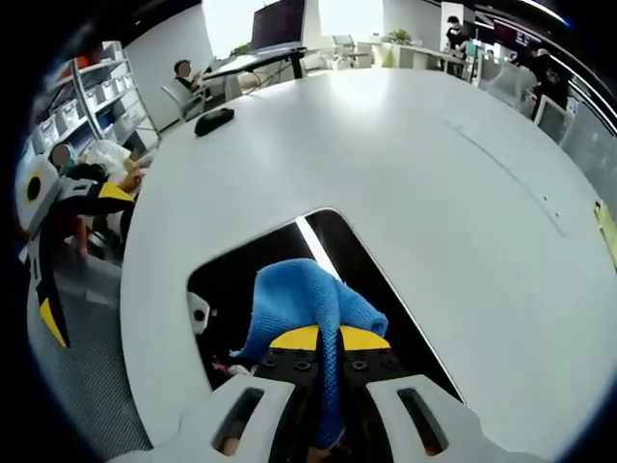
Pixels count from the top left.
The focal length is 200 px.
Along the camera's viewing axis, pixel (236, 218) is 8 inches out.
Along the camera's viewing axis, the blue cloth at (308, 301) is 5 inches out.
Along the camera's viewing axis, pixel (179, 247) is 7 inches out.
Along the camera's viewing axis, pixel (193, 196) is 9 inches out.
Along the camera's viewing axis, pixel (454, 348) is 4 inches out.
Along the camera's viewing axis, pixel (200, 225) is 8 inches out.
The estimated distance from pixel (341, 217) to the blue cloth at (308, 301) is 3 inches.
